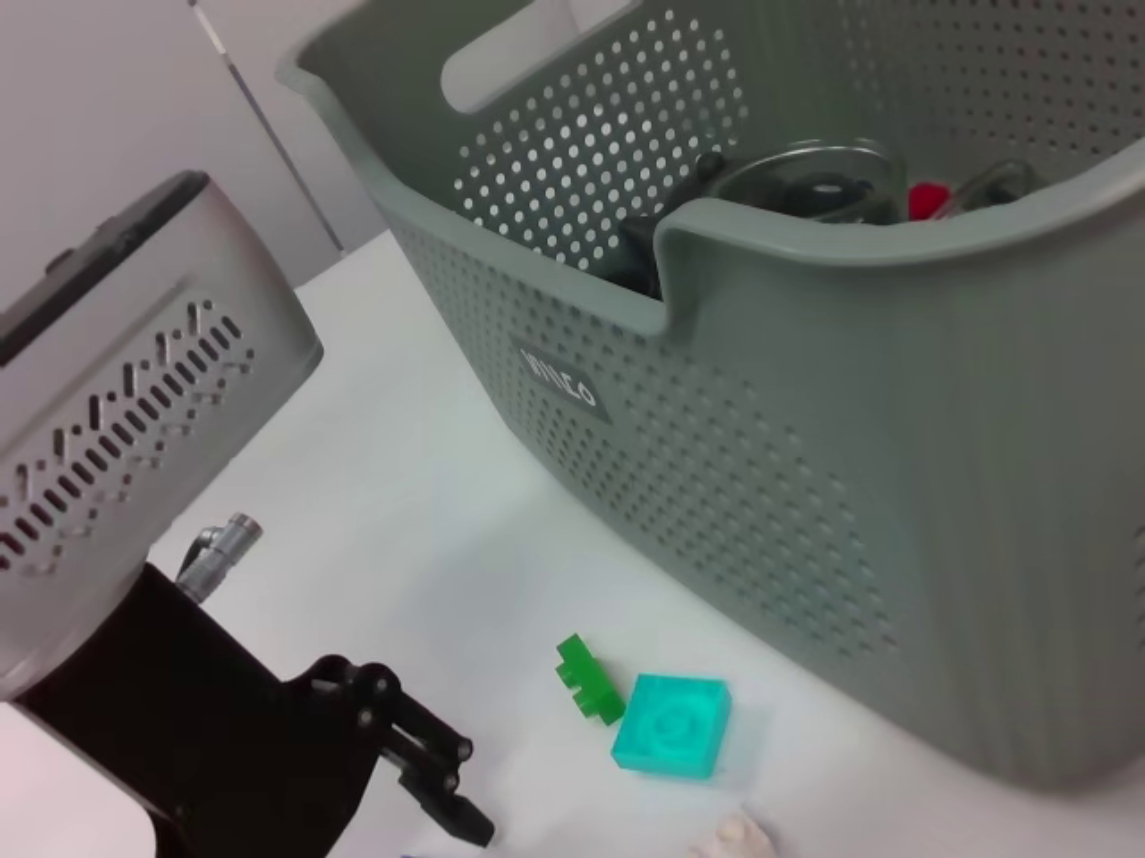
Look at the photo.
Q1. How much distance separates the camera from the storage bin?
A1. Measured from the camera, the storage bin is 0.225 m away.

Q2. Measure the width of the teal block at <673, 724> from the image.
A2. The teal block at <673, 724> has a width of 0.033 m.

